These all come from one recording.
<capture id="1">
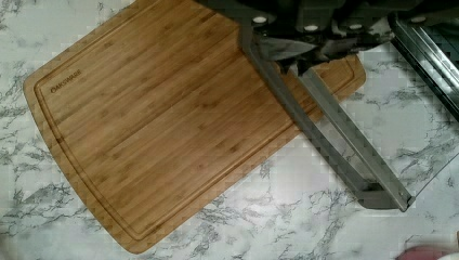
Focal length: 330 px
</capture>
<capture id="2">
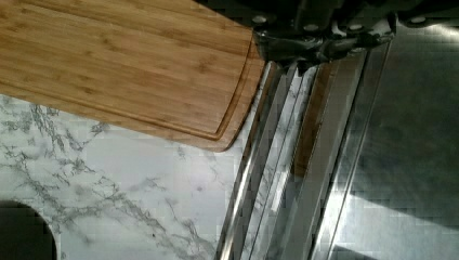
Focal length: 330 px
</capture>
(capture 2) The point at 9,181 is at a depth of 49.0 cm.
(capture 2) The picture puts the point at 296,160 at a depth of 40.1 cm.
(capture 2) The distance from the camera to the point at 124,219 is 46.7 cm.
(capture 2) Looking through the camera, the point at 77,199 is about 47.7 cm away.
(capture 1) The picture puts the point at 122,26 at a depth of 48.2 cm.
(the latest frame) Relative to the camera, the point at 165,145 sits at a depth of 46.8 cm.
